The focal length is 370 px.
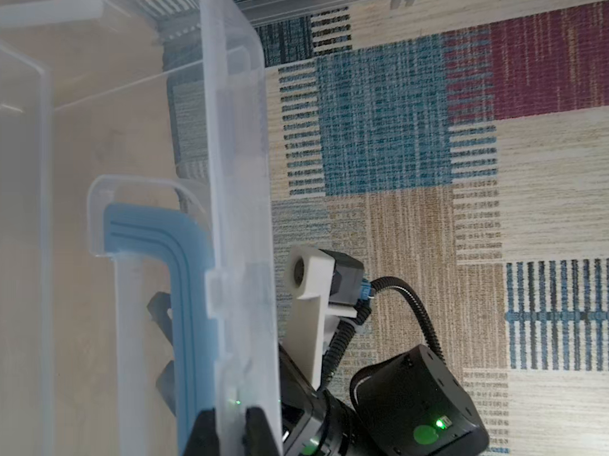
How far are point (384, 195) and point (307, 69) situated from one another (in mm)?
235

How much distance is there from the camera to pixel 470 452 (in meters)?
0.29

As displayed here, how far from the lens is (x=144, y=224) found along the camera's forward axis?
9.8 cm

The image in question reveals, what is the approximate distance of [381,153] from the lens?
644mm

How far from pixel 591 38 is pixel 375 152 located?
12.31 inches

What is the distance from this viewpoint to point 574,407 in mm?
673

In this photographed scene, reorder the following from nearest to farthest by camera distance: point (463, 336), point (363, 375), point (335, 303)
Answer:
point (335, 303), point (363, 375), point (463, 336)

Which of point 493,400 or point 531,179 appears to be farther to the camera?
point 493,400

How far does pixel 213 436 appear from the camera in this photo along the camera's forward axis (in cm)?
7.9

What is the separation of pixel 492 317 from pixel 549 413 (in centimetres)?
16.1

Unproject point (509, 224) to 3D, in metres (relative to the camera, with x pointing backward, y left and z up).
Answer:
(-0.643, -0.301, 0.007)

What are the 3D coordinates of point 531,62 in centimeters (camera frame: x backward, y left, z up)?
(-61.2, -31.8, 22.7)

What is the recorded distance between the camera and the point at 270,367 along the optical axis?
83 mm

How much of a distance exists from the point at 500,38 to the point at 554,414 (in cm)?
54.4

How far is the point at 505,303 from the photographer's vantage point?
66.0 centimetres

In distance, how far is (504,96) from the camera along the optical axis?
621 mm

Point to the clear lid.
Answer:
[218,66]

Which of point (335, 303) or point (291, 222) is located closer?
point (335, 303)
